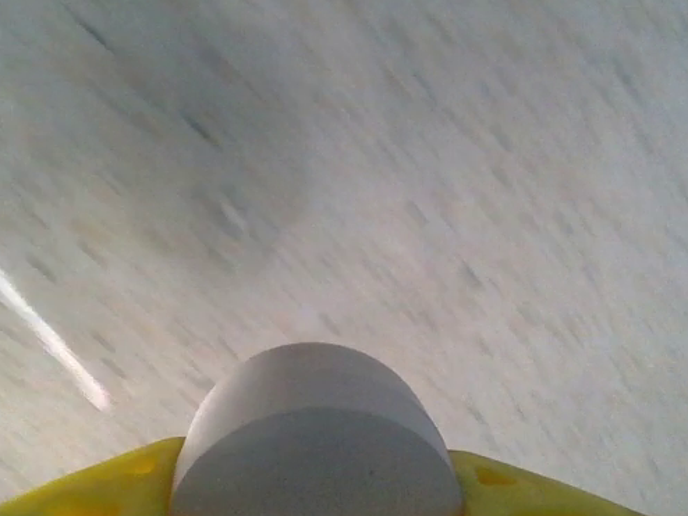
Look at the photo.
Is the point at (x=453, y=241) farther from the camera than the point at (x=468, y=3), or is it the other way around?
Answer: the point at (x=453, y=241)
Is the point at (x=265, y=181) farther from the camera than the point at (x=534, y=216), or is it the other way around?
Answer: the point at (x=534, y=216)
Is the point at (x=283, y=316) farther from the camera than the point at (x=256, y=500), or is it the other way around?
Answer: the point at (x=283, y=316)
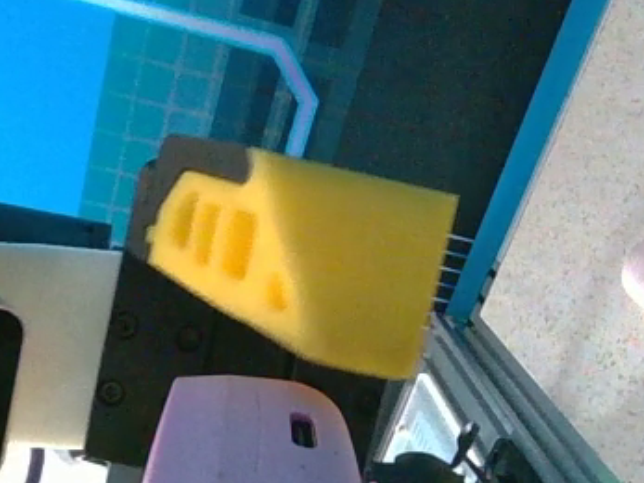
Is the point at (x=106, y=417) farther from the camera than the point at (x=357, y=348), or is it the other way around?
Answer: the point at (x=106, y=417)
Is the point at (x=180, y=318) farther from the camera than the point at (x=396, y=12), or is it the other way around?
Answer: the point at (x=396, y=12)
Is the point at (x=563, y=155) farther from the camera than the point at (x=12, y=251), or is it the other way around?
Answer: the point at (x=563, y=155)
